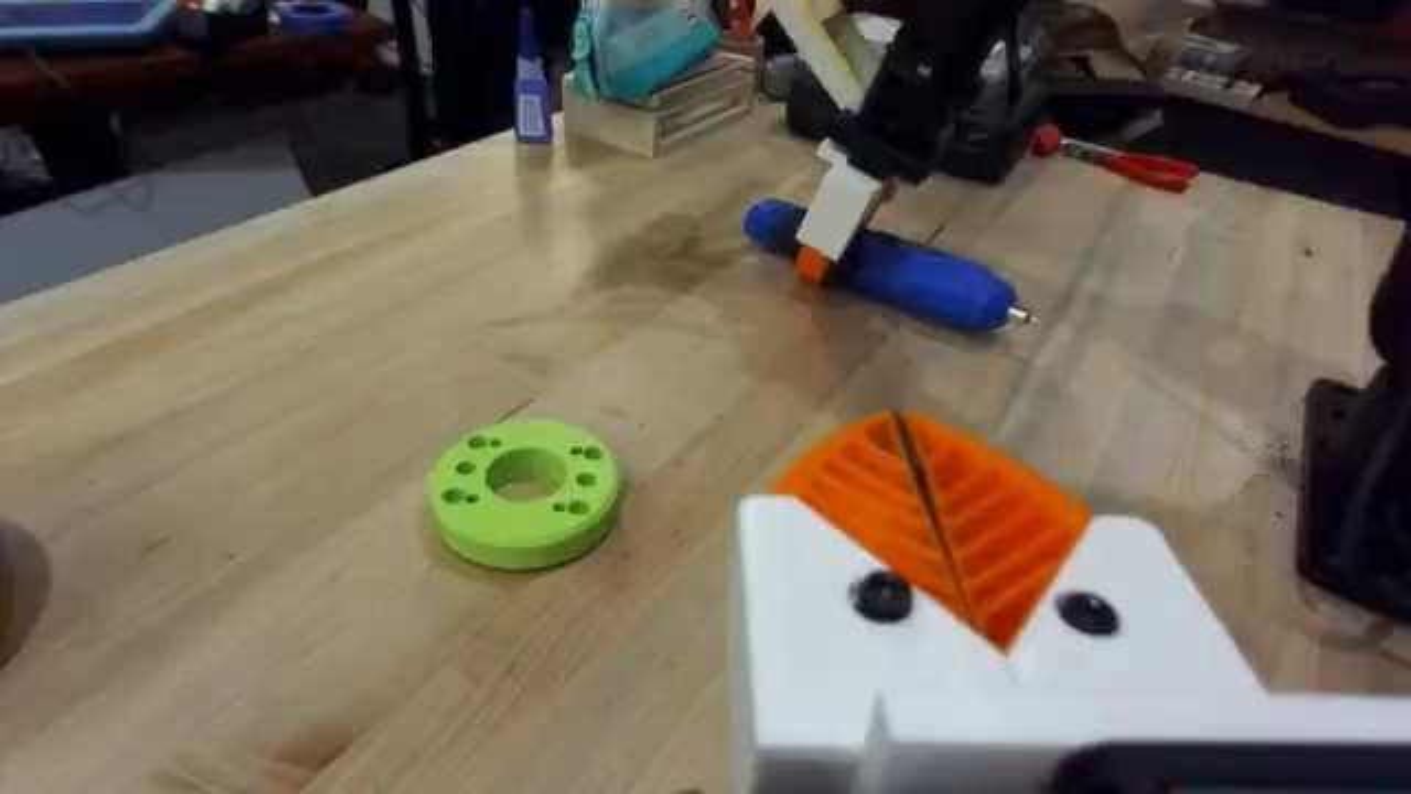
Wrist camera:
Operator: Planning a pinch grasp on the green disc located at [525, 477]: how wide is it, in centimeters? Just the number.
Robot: 8.7
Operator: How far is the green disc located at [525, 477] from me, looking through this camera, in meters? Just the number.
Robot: 0.405
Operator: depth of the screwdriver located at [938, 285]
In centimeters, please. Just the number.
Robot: 53.2
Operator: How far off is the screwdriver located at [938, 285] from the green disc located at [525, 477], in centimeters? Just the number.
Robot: 30.0
